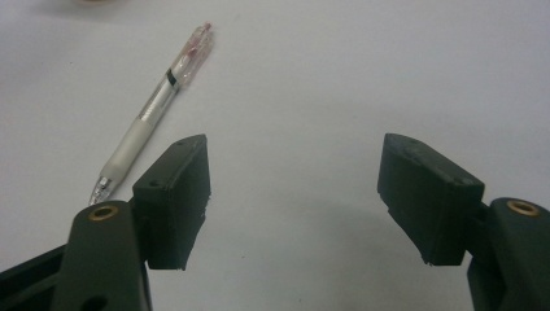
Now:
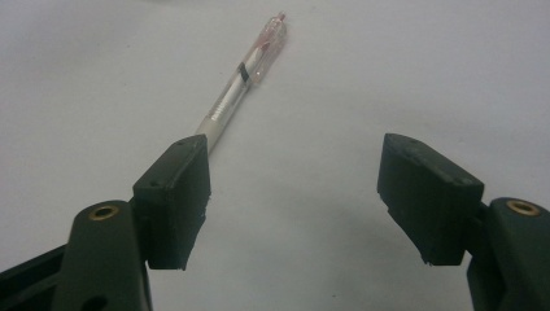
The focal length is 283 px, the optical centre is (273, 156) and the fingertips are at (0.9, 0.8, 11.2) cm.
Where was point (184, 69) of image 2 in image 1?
[120, 78]
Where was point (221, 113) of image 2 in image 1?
[150, 114]
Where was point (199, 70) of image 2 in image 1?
[133, 79]
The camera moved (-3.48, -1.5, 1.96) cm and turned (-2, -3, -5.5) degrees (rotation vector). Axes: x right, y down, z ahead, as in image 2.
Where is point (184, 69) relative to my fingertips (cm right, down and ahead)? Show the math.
In image 1: (120, 78)
Lens distortion: small
With the camera's turn undone = (120, 78) rotated by (2, 3, 5.5) degrees = (145, 56)
Shift in x = 145 - 184 = -39 px
Pixels from centre = 145 - 273 = -128 px
Depth = (focal length * move right - pixels from centre * move ahead) / shift = (283 * (-3.48) - (-128) * 1.96) / (-39) = (-984.84 - (-250.88)) / (-39) = -733.96 / (-39) = 18.8 cm
Right of the camera = (x - centre x) * depth / focal length = (184 - 273) * 18.8 / 283 = -5.9 cm
Down from the camera = (y - centre y) * depth / focal length = (69 - 156) * 18.8 / 283 = -5.8 cm
Offset = (right, down, depth) - fingertips = (-5.9, -5.8, 18.8) - (0.9, 0.8, 11.2) = (-6.8, -6.6, 7.6) cm
If I closed now, would that point be between the fingertips? no
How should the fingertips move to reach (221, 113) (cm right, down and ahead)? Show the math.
In image 1: (150, 114)
Lens distortion: small
With the camera's turn undone = (150, 114) rotated by (2, 3, 5.5) degrees = (171, 94)
Shift in x = 171 - 221 = -50 px
Pixels from centre = 171 - 273 = -102 px
Depth = (focal length * move right - pixels from centre * move ahead) / shift = (283 * (-3.48) - (-102) * 1.96) / (-50) = (-984.84 - (-199.92)) / (-50) = -784.92 / (-50) = 15.7 cm
Right of the camera = (x - centre x) * depth / focal length = (221 - 273) * 15.7 / 283 = -2.9 cm
Down from the camera = (y - centre y) * depth / focal length = (113 - 156) * 15.7 / 283 = -2.4 cm
Offset = (right, down, depth) - fingertips = (-2.9, -2.4, 15.7) - (0.9, 0.8, 11.2) = (-3.8, -3.2, 4.5) cm
If I closed now, would that point be between the fingertips? no
